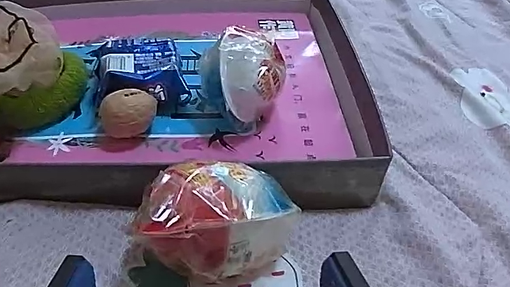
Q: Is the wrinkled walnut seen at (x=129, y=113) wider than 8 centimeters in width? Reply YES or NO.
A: NO
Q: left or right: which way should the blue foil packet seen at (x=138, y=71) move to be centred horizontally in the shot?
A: right
